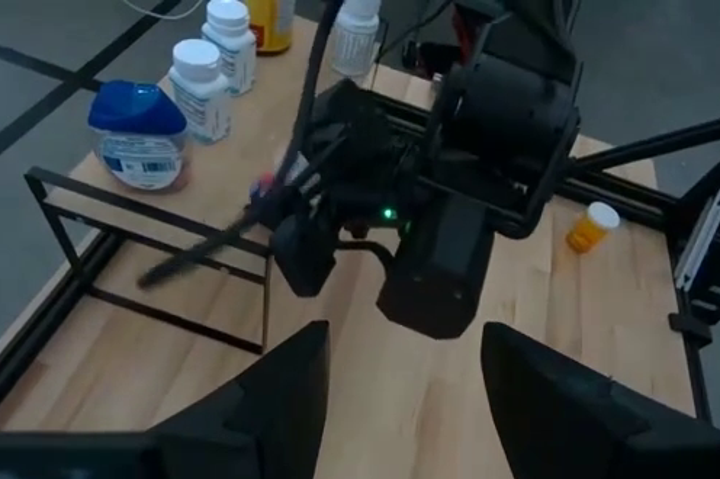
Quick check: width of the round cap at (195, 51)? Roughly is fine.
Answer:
4 cm
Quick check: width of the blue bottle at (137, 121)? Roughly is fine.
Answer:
7 cm
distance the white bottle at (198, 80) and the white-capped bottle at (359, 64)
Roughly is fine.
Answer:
22 cm
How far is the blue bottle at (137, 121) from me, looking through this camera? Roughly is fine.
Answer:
35 cm
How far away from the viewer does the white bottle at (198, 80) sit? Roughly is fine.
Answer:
41 cm
